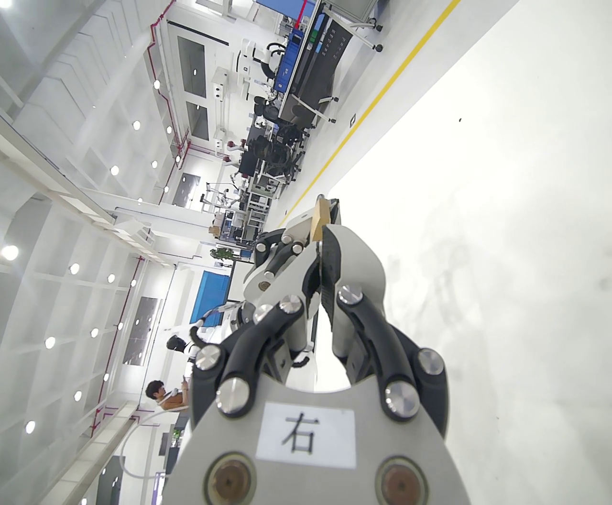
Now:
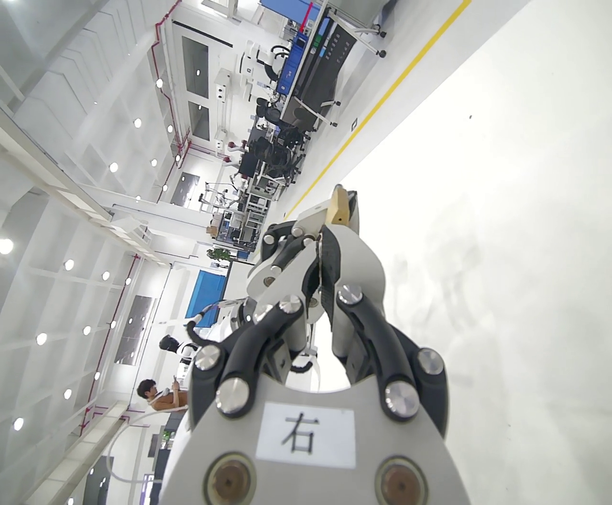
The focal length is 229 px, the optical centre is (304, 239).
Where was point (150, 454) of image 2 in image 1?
[161, 452]
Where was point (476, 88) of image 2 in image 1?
[466, 90]
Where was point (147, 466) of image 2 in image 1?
[159, 464]
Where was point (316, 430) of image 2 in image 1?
on the gripper
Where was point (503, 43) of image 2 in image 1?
[492, 45]
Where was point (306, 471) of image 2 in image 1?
on the gripper
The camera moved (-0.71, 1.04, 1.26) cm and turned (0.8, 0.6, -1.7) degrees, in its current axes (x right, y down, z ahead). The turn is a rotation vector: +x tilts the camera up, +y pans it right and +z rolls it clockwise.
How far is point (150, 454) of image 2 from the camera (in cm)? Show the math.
In image 1: (161, 452)
Lens distortion: too large to triangulate
Depth by eye ≈ 491.5 cm
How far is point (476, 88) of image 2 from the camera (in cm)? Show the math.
In image 1: (466, 90)
Lens distortion: too large to triangulate
Depth by eye ≈ 30.2 cm
